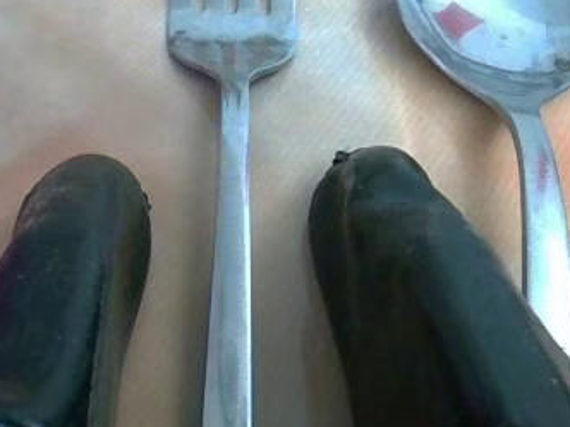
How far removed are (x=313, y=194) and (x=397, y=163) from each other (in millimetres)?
15

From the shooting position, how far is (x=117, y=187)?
94 mm

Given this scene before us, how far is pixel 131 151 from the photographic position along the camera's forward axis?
11.1 centimetres

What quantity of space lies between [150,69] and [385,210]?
0.187 ft

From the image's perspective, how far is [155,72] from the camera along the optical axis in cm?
12.0

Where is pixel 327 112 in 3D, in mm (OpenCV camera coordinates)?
(7, -17, 119)

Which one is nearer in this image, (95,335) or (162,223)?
(95,335)

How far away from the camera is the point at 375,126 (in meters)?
0.123

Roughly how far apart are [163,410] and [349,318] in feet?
0.087

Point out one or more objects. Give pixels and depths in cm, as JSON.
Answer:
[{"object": "silver metal spoon", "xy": [509, 28], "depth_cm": 13.4}, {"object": "silver metal fork", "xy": [225, 216], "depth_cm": 10.6}]

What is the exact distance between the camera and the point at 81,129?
0.112m

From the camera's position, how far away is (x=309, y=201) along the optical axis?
0.377 ft

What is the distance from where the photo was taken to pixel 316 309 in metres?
0.101

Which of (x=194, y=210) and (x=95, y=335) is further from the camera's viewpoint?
(x=194, y=210)

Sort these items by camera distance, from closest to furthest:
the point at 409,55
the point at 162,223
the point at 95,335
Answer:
the point at 95,335
the point at 162,223
the point at 409,55

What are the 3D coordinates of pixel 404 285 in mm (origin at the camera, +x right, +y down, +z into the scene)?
(12, 7, 70)

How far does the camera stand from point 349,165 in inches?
4.06

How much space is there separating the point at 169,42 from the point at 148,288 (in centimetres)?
4.6
